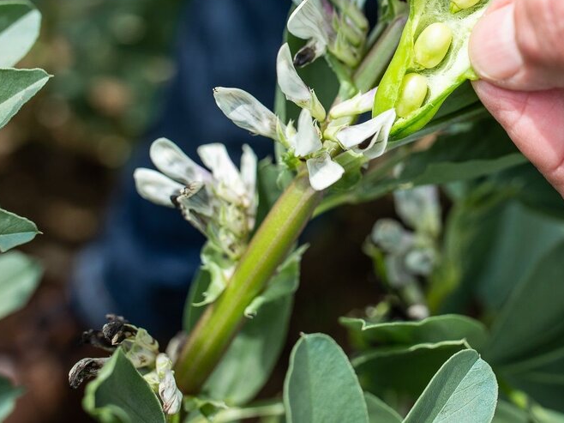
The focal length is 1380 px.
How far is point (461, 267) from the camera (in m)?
0.39
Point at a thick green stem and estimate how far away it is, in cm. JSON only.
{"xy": [244, 284], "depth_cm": 28.1}
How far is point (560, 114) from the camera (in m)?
0.27
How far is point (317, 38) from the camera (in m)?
0.28
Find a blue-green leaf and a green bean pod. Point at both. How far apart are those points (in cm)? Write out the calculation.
Blue-green leaf: pixel (417, 330), depth ≈ 29.7 cm
Green bean pod: pixel (464, 3), depth ≈ 27.7 cm
Gap in the image plane ≈ 7.0 cm
Depth gap = 29.7 - 27.7 = 2.0 cm
Straight-line distance = √(gap in the image plane² + depth gap²) = √(7.0² + 2.0²) = 7.3 cm
